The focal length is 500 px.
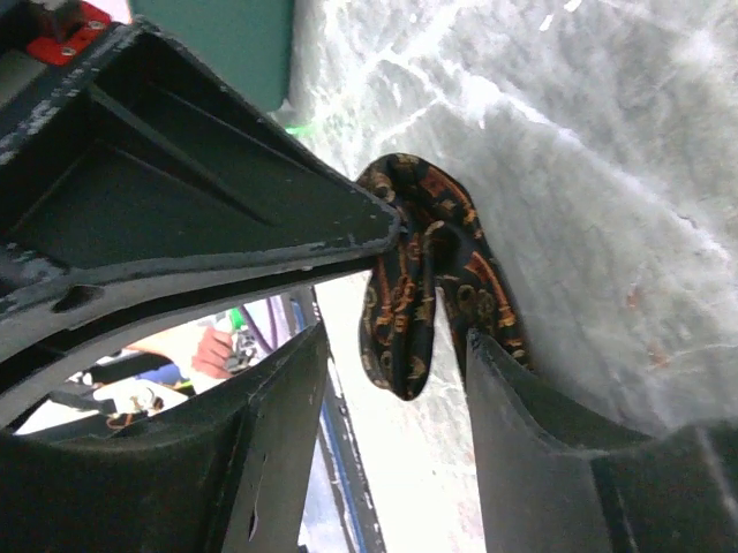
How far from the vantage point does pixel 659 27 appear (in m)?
0.086

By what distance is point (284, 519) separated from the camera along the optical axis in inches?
4.05

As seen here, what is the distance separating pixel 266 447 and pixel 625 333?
0.261ft

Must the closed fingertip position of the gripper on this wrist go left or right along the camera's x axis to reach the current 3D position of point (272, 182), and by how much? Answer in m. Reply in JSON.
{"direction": "left", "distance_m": 0.032}

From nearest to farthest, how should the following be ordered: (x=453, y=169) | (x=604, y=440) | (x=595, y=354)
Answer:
(x=604, y=440) < (x=595, y=354) < (x=453, y=169)

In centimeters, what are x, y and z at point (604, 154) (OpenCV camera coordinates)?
(5.1, -2.6, 10.4)

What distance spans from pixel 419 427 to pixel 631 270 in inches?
6.34

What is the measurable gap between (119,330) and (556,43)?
0.126 metres

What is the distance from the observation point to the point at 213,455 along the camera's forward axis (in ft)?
0.222

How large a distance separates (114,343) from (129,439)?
0.077 m

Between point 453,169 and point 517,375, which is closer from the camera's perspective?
point 517,375

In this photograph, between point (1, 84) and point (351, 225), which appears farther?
point (351, 225)

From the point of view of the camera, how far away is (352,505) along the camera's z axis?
0.411 metres

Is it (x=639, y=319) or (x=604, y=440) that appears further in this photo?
(x=639, y=319)

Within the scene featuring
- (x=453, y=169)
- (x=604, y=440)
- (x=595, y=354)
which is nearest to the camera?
(x=604, y=440)

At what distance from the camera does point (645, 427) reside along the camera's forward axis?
108 mm

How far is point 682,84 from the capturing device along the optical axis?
0.276 ft

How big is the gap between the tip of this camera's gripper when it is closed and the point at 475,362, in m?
0.036

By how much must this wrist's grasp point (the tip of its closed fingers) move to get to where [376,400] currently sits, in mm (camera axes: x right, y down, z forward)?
(-3, 55, 147)

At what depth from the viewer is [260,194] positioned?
0.424 ft

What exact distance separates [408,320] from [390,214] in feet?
0.105

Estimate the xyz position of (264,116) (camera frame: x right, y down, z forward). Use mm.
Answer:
(-27, -41, 131)

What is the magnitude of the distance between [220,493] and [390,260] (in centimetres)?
9.4

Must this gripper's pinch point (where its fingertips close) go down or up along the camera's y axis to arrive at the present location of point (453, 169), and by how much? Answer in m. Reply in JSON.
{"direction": "up", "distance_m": 0.053}

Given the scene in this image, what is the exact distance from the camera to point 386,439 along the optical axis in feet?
0.970

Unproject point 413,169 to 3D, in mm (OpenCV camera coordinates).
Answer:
(14, -34, 158)

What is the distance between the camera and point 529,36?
118mm
